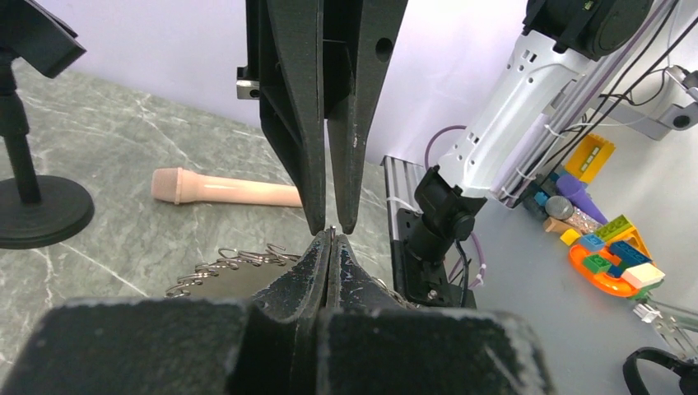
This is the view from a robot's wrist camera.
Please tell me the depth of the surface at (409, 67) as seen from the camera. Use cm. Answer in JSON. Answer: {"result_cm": 68.0}
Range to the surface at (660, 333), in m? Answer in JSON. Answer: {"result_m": 0.617}
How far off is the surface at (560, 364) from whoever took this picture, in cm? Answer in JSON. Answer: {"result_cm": 48.6}
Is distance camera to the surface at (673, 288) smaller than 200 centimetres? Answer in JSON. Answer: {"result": true}
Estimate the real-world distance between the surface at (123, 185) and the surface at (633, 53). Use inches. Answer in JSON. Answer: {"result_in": 33.7}
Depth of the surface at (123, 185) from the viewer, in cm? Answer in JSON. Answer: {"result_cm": 48.1}
